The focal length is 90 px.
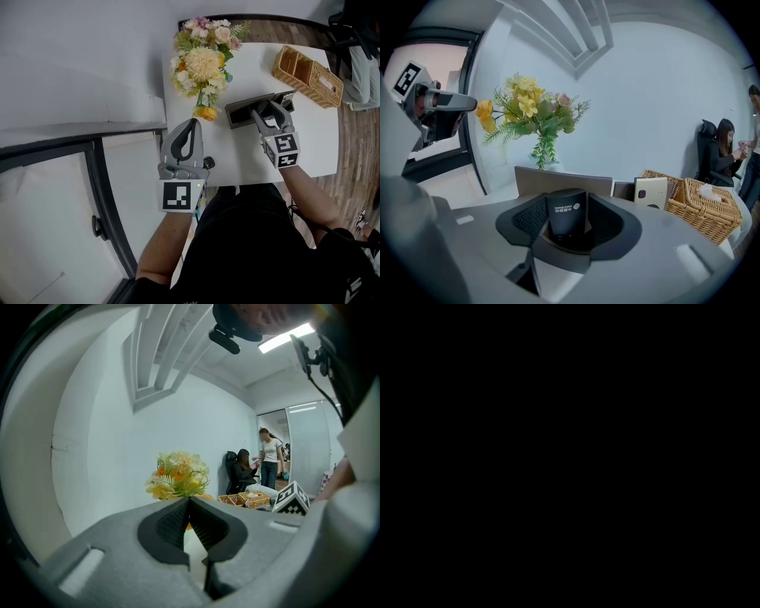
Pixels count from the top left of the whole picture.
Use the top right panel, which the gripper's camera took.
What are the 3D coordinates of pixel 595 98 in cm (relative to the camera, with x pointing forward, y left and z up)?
(92.0, -30.7, 59.1)

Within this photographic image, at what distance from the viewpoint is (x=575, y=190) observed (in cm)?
10.8

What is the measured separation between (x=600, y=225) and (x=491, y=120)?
0.232 m

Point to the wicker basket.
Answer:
(703, 208)

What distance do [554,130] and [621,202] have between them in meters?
0.205

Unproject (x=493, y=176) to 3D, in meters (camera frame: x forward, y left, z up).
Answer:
(0.295, 0.310, -0.105)

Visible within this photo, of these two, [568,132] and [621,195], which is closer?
[621,195]

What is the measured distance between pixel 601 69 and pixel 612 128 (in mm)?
727

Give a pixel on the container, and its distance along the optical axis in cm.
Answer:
(557, 181), 11.9 cm

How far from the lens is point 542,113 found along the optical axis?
0.208 m

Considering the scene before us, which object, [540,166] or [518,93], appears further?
[540,166]

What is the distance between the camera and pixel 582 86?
0.946 meters

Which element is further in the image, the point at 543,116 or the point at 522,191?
the point at 543,116

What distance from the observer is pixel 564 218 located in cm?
9.2

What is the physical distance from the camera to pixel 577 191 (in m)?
0.102

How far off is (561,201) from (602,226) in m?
0.053

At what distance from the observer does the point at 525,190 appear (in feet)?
0.467

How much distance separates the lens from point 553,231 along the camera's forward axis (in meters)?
0.093

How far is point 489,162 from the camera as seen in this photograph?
0.920ft

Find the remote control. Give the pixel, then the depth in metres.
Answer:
(566, 214), 0.093 metres
